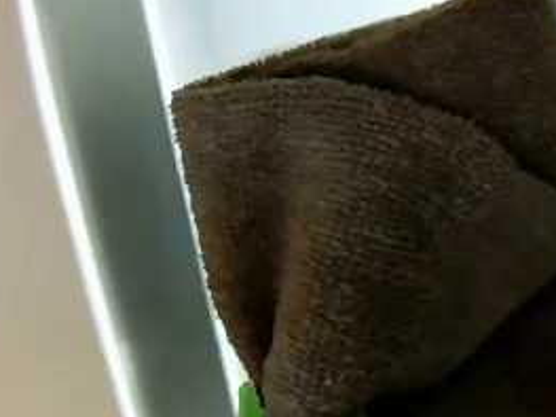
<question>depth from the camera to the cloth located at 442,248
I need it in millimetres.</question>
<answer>121 mm</answer>
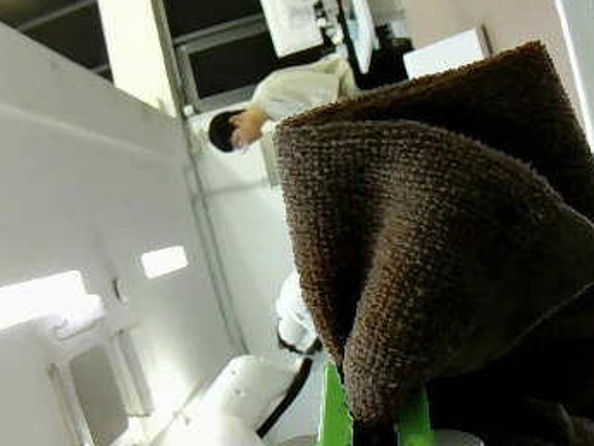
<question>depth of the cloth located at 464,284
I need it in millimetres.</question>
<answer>115 mm</answer>
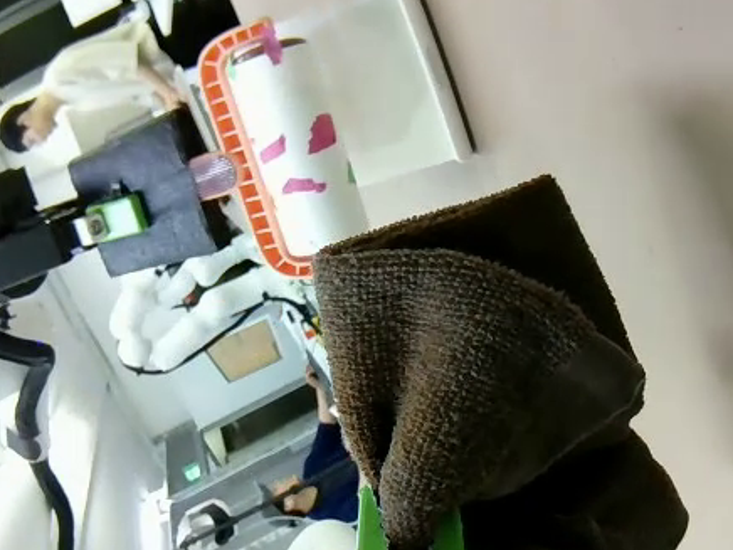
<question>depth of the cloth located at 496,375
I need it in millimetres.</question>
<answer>117 mm</answer>
